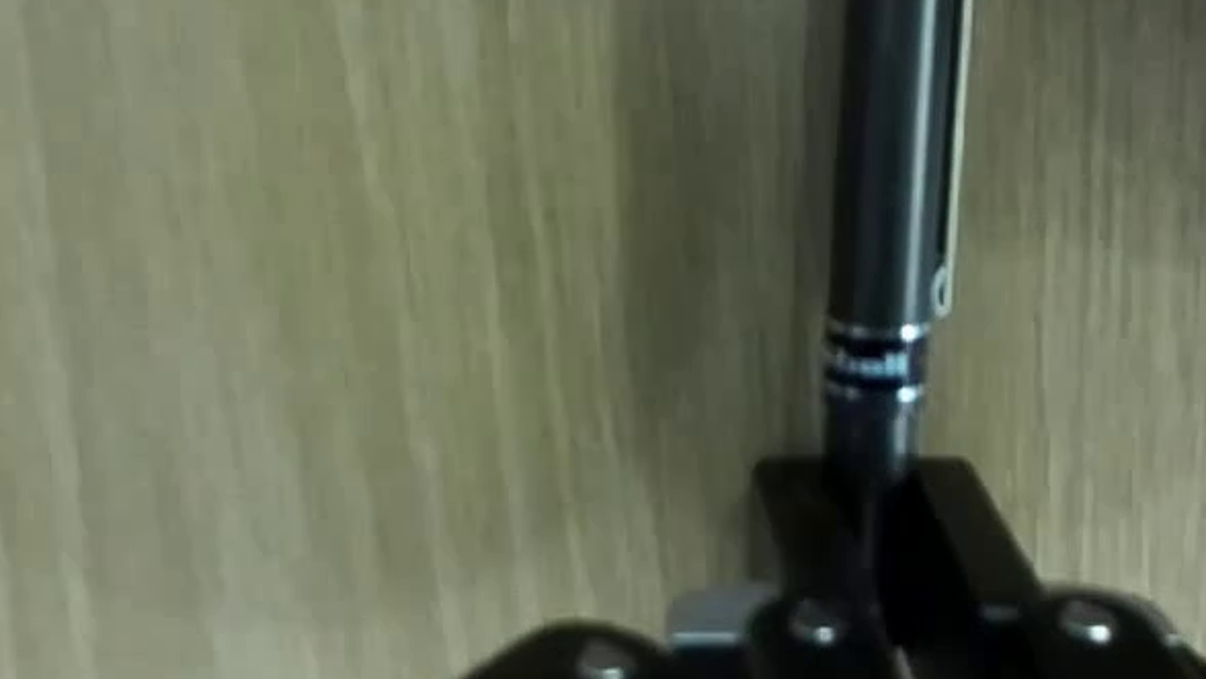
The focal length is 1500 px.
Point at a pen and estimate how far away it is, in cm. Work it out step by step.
Location: (901, 144)
Edge pixels: (834, 204), (957, 212)
Size in the image = sqrt((957 - 834)**2 + (212 - 204)**2) = 123 px
Real size ~ 1.2 cm
Distance from the camera = focal length * real size / size in the image = 1500 * 1.2 / 123 = 14.6 cm
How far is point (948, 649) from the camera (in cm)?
14.4
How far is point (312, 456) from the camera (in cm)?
16.9
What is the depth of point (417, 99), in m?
0.157
